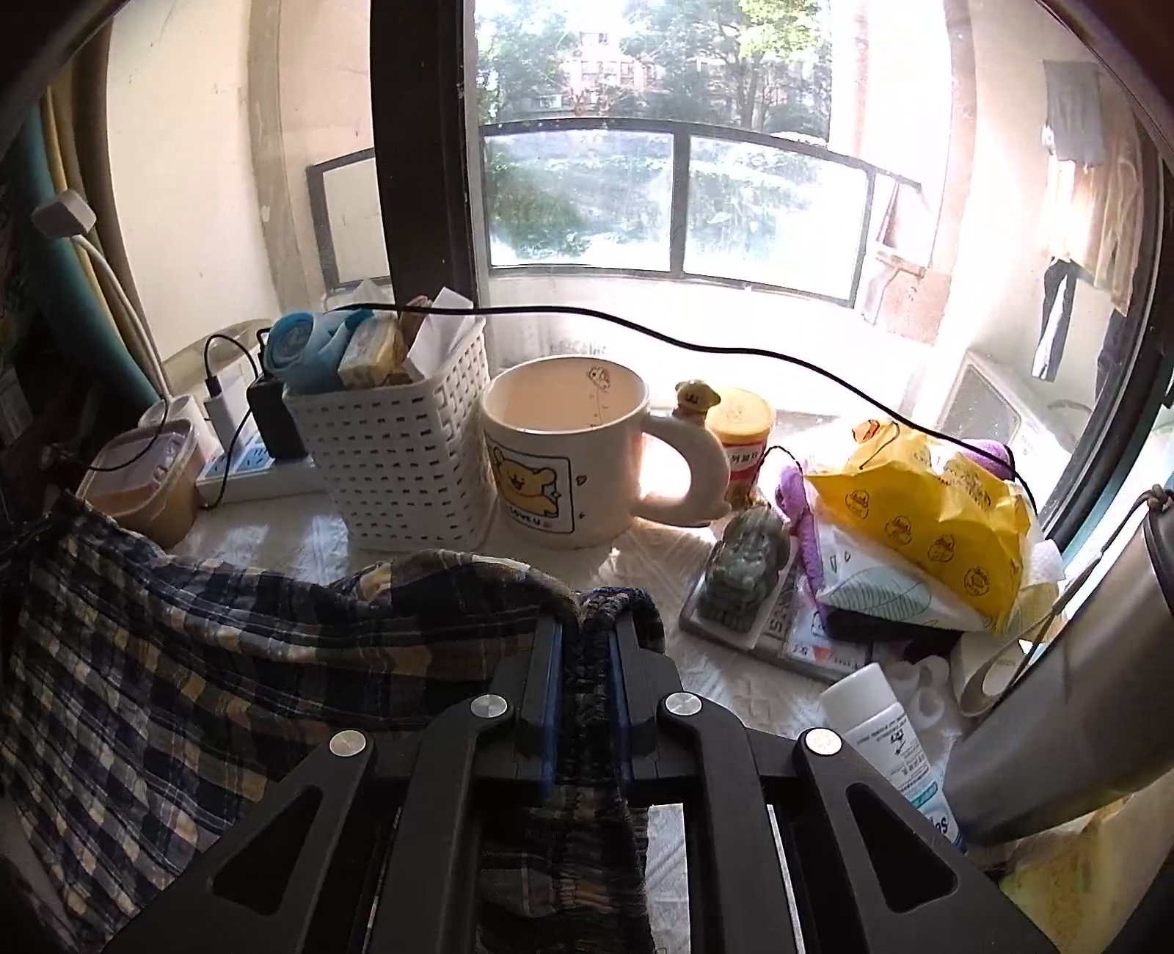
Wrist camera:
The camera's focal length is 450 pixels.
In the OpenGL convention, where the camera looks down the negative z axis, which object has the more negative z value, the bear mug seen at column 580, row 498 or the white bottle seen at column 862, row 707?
the bear mug

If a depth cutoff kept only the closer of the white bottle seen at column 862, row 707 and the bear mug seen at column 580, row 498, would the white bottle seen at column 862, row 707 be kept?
yes

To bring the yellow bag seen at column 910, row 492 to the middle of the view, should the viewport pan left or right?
right

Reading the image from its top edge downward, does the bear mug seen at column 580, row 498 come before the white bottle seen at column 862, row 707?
yes

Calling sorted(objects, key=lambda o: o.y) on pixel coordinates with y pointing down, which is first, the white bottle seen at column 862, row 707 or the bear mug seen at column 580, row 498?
the bear mug

